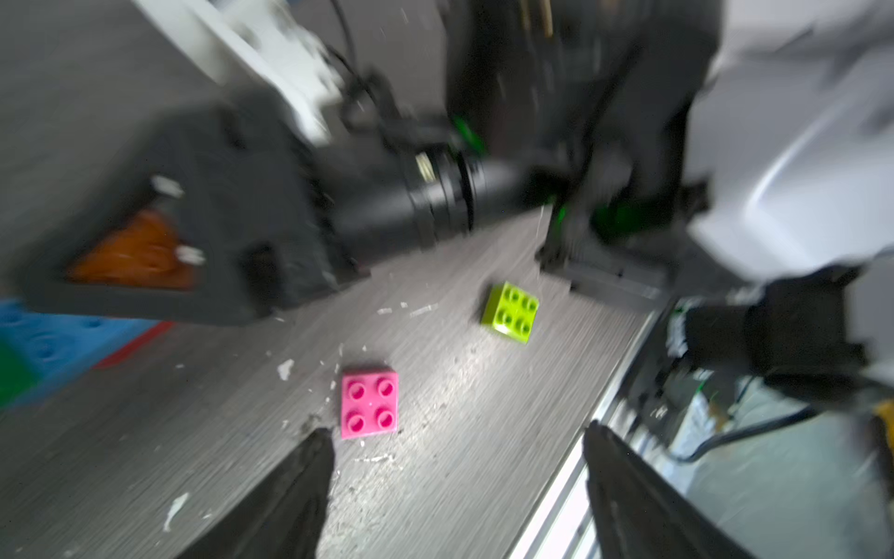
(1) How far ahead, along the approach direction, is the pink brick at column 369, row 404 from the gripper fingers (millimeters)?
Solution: The forward distance from the fingertips along the gripper's axis to the pink brick at column 369, row 404 is 65 mm.
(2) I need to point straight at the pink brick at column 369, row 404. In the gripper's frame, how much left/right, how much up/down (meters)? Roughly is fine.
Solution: The in-plane displacement from the gripper axis to the pink brick at column 369, row 404 amounts to 0.05 m to the left and 0.06 m down.
